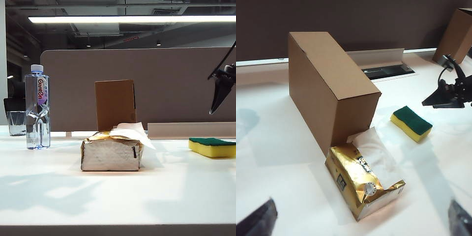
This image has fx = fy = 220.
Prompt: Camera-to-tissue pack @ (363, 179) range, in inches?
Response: 15.7 inches.

